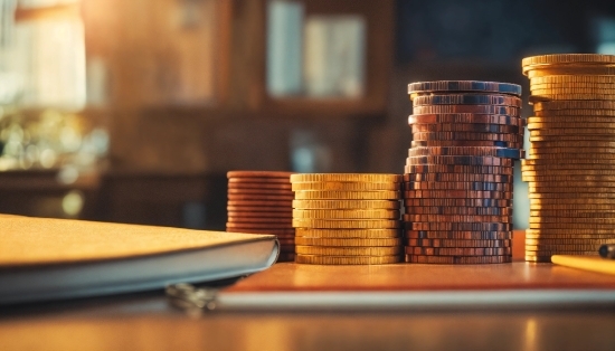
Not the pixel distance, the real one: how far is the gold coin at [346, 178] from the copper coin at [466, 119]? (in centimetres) 2.8
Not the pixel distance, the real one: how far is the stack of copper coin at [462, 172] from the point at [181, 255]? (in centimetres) 7.1
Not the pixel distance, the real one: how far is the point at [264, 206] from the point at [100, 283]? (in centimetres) 7.9
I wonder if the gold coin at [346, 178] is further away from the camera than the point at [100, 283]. yes
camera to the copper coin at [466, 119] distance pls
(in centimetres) 27.3
